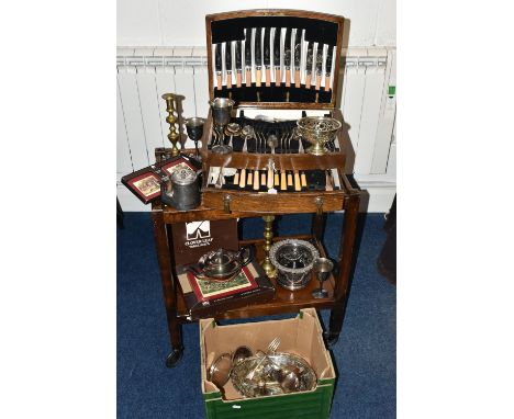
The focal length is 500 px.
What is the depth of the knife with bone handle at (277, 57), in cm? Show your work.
Edge pixels: (276, 28), (276, 85)
Actual span ≈ 24.6 cm
Span in the image = 85 - 28 = 57 px
Depth = focal length · actual span / span in the image = 500 · 24.6 / 57 = 215.8 cm
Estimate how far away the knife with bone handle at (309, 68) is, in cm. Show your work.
Edge pixels: (310, 43), (309, 87)
Actual span ≈ 18.9 cm
Span in the image = √((310 - 309)² + (87 - 43)²) = 44 px
Depth = focal length · actual span / span in the image = 500 · 18.9 / 44 = 214.8 cm
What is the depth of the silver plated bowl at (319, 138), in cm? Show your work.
Edge pixels: (296, 128), (340, 128)
Actual span ≈ 17.3 cm
Span in the image = 340 - 296 = 44 px
Depth = focal length · actual span / span in the image = 500 · 17.3 / 44 = 196.6 cm
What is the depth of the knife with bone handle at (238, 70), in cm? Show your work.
Edge pixels: (238, 41), (238, 87)
Actual span ≈ 19.6 cm
Span in the image = 87 - 41 = 46 px
Depth = focal length · actual span / span in the image = 500 · 19.6 / 46 = 213.0 cm
